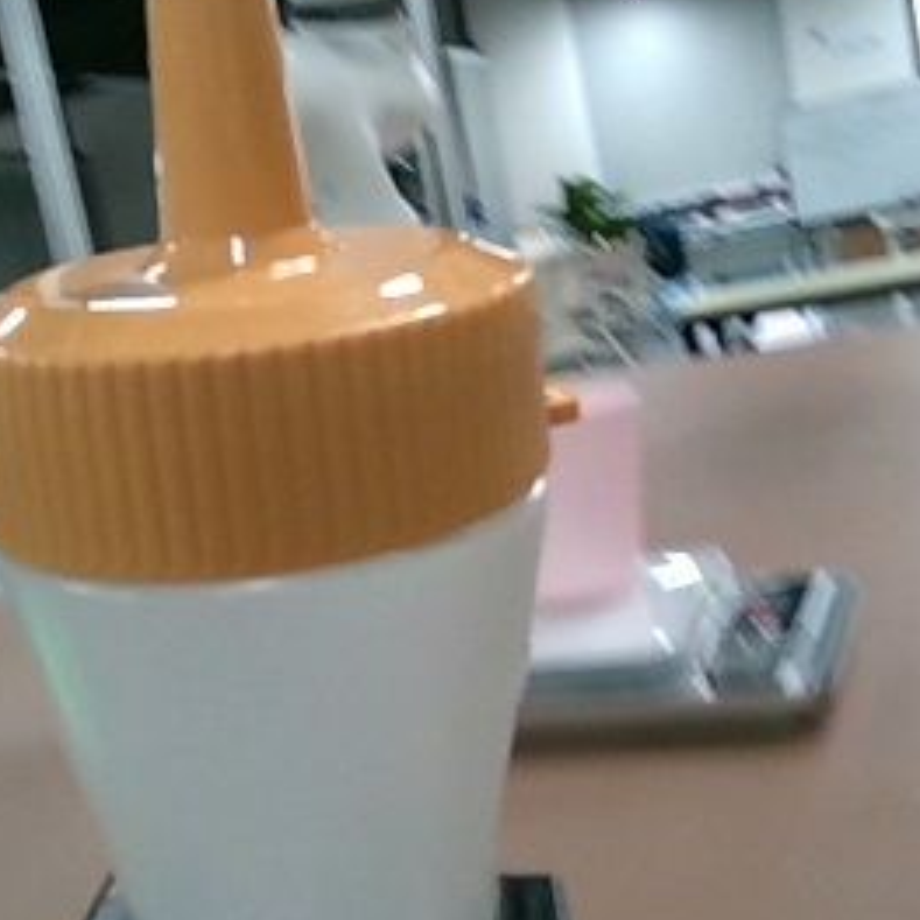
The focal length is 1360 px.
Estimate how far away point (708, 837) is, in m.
0.42
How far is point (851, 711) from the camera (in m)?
0.50
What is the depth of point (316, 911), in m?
0.11
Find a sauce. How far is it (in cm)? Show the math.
Pixel: (288, 767)
Endpoints: (6, 579), (545, 517)
Size in pixels = √((545 - 6)² + (579 - 517)²) = 543 px
True size ≈ 4.2 cm
Depth = focal length · true size / size in pixels = 1360 · 4.2 / 543 = 10.5 cm
